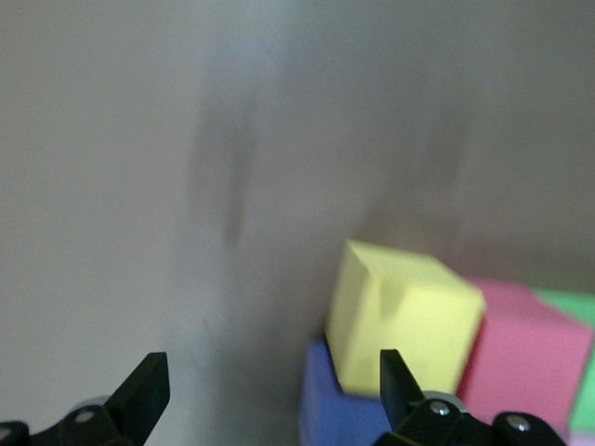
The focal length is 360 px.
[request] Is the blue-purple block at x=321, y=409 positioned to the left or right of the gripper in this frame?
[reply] Right, no doubt.
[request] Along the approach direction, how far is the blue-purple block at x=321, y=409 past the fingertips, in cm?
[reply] 0.6 centimeters in the pointing direction.
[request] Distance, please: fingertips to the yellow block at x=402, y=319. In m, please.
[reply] I estimate 0.062 meters.
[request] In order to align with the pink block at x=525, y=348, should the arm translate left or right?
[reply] The pink block at x=525, y=348? right.
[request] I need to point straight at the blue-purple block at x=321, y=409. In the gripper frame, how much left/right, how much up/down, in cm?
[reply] Go 2.1 centimeters right and 3.1 centimeters down.
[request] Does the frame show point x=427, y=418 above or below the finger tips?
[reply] In the frame, point x=427, y=418 is below the finger tips.
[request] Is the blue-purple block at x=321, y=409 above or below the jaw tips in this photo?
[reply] The blue-purple block at x=321, y=409 appears below the jaw tips in the photo.
